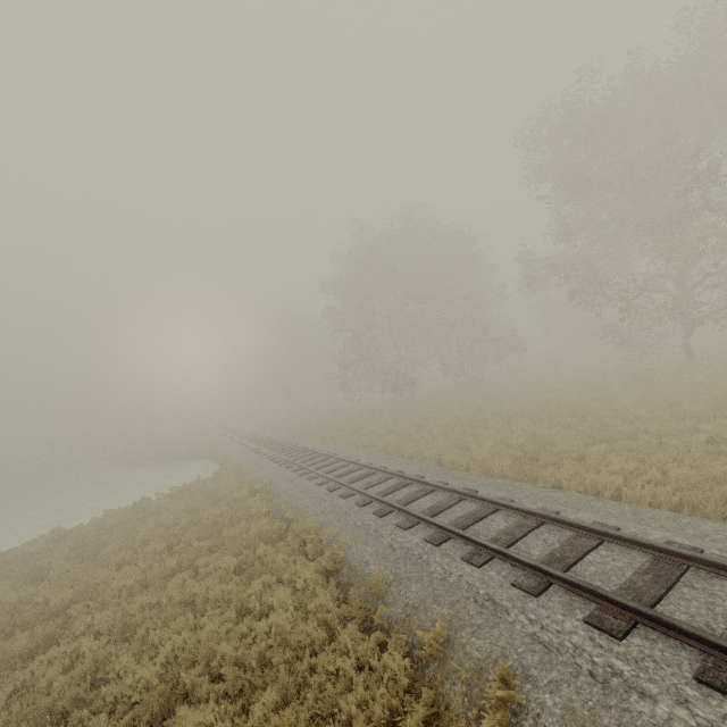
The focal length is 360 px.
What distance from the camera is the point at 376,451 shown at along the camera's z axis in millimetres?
19422

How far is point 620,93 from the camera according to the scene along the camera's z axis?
65.5 feet

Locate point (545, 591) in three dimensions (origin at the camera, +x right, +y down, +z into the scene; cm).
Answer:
(290, 362, 577)

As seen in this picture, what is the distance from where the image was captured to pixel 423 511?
31.5ft

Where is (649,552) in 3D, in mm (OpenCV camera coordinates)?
(4673, 3093, 5945)

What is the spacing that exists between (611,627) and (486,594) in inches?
72.6

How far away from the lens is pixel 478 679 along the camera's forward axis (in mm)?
4852

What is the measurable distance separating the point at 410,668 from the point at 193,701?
3.71 m

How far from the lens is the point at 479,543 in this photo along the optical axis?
7301 mm

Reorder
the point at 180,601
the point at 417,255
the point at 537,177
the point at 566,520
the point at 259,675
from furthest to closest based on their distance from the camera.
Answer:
the point at 417,255
the point at 537,177
the point at 180,601
the point at 566,520
the point at 259,675

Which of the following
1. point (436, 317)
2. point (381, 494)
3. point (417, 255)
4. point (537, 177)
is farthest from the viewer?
point (436, 317)

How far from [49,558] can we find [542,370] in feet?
114

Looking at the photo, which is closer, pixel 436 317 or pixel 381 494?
pixel 381 494

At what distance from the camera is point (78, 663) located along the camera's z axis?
705 cm

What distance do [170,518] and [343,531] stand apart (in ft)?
32.4

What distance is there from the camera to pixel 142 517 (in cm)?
1711

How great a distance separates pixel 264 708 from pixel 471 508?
594 cm

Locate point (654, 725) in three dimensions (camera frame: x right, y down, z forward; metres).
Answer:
(3.01, 3.74, 3.76)

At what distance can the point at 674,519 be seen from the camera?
703cm

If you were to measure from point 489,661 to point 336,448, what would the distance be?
1687 cm

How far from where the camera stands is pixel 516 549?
7.07m

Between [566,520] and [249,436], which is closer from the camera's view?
[566,520]

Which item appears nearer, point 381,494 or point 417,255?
point 381,494
